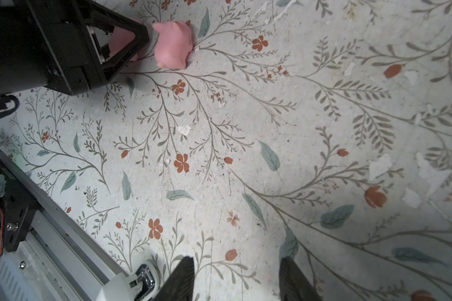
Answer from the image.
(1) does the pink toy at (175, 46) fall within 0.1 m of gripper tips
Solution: no
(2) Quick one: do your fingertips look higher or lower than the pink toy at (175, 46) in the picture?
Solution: lower
